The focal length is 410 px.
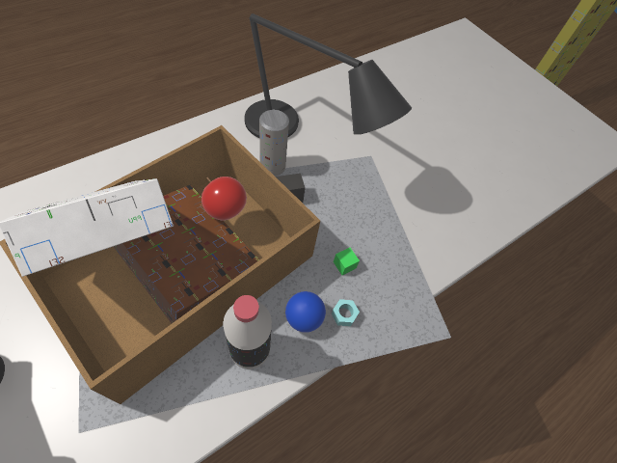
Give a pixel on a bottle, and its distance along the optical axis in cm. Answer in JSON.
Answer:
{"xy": [248, 332], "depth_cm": 50.5}

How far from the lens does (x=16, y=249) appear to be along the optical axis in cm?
41.3

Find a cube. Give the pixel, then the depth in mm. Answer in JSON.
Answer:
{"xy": [346, 260], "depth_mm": 708}

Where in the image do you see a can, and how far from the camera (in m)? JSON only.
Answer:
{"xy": [274, 141], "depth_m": 0.738}

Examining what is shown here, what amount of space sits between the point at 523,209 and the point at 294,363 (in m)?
0.575

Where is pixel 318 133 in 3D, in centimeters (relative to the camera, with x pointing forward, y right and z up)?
(90.4, 2.3, 21.8)

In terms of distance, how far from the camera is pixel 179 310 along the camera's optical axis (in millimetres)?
575

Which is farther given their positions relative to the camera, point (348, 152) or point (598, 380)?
point (598, 380)

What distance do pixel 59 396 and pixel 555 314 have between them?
1.713 meters

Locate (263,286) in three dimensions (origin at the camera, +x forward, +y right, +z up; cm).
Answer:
(66.9, -7.4, -9.1)

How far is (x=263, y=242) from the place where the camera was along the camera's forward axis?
74.3 centimetres

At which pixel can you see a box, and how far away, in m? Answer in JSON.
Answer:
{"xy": [186, 256], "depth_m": 0.633}

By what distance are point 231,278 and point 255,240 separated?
130 millimetres

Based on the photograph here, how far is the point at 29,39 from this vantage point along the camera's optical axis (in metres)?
2.177

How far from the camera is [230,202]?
0.646 metres

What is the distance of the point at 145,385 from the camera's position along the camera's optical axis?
0.601 m

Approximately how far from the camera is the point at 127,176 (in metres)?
0.648

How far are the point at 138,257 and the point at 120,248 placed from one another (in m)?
0.052

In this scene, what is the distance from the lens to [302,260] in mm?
718

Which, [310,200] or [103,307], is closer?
[103,307]

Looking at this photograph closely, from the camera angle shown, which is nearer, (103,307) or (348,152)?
(103,307)
